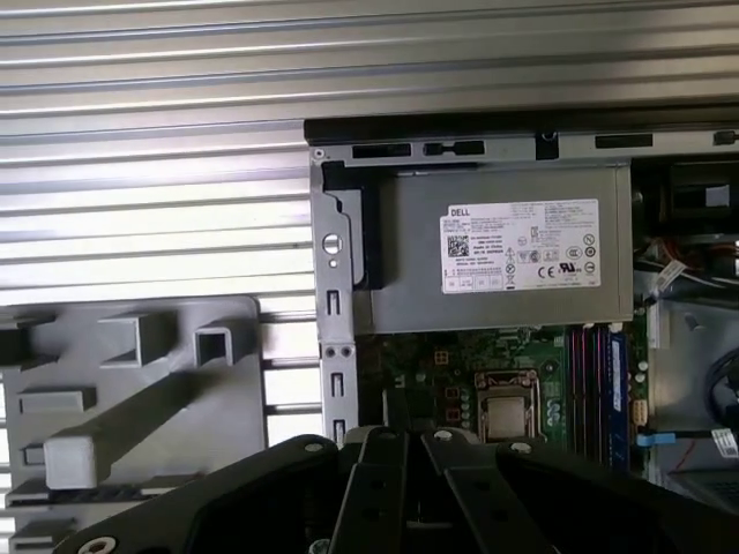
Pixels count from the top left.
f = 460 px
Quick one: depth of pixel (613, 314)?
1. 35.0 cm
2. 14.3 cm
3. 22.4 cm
3. 22.4 cm
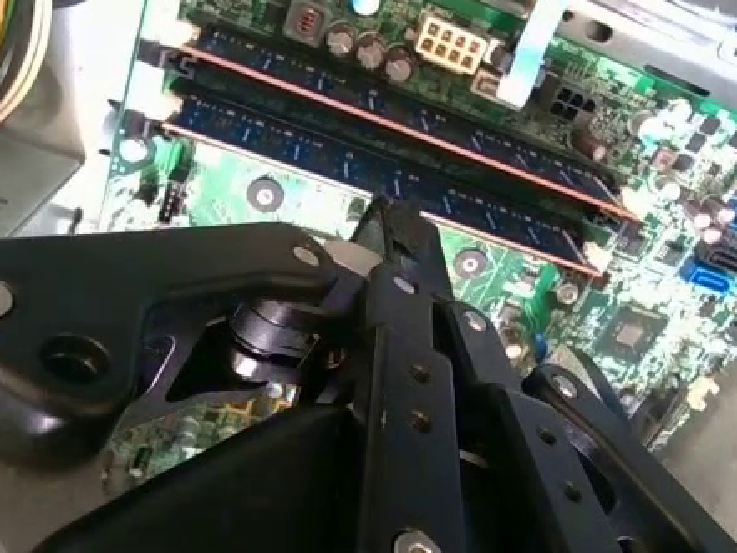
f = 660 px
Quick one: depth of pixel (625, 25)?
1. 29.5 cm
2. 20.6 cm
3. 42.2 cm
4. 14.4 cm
2. 20.6 cm
